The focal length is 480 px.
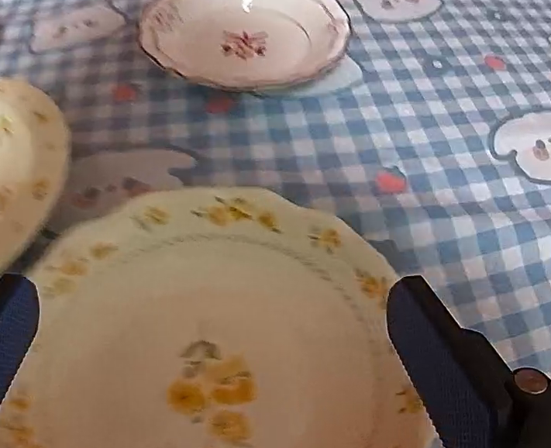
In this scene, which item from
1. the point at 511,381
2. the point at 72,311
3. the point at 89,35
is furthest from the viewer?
the point at 89,35

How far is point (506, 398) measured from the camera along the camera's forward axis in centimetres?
7.5

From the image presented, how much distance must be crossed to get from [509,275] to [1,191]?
1.119 feet

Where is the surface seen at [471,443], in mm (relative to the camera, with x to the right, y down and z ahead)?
(38, 42, 78)

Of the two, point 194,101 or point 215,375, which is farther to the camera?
point 194,101

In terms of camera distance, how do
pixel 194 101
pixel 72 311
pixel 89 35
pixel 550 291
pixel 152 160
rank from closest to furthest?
pixel 72 311, pixel 550 291, pixel 152 160, pixel 194 101, pixel 89 35

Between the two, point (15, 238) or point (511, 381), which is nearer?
point (511, 381)

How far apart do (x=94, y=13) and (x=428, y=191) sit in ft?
1.210

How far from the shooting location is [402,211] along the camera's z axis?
300 mm

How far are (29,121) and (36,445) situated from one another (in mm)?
217

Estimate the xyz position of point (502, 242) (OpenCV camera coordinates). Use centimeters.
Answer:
(15.1, 1.7, 29.3)

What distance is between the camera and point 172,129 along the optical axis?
13.38 inches

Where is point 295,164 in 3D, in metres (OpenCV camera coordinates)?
(0.014, -0.040, 0.325)

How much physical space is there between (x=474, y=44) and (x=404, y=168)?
0.631ft

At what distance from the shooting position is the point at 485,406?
2.98 inches

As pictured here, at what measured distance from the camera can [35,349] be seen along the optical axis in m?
0.217

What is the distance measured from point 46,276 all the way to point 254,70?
0.233 metres

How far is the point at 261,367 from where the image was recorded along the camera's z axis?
9.45 inches

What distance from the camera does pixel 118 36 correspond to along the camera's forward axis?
1.338ft

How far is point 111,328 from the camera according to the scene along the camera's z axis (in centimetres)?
24.1

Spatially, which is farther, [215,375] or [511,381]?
[215,375]

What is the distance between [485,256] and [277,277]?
0.445ft

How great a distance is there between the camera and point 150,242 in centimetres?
26.0
